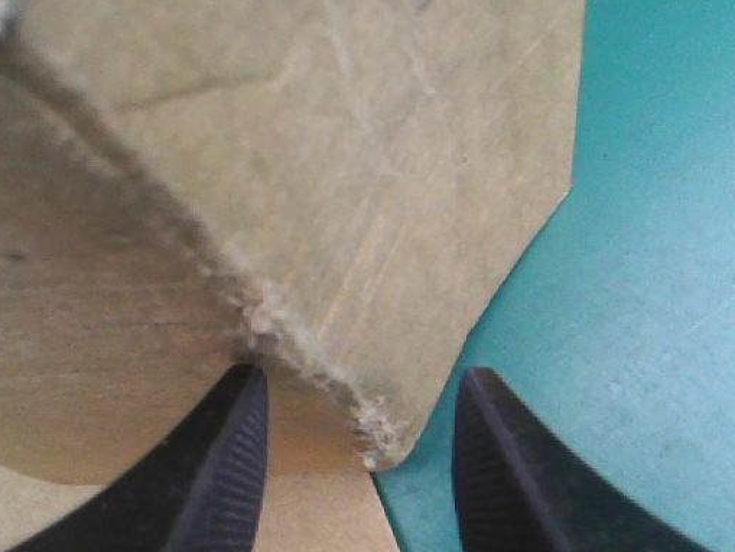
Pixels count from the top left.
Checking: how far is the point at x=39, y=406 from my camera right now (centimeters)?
16.3 cm or so.
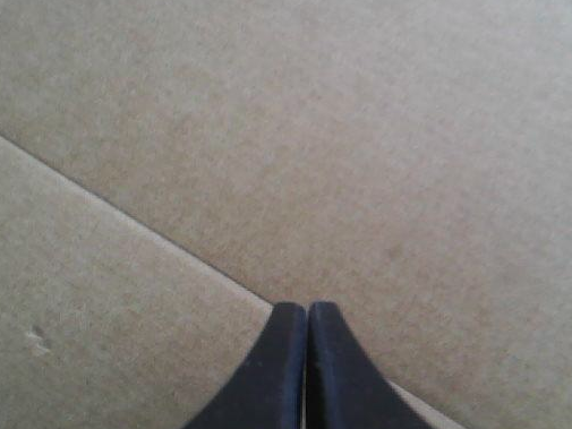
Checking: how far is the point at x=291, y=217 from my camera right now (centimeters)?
20.6 cm or so.
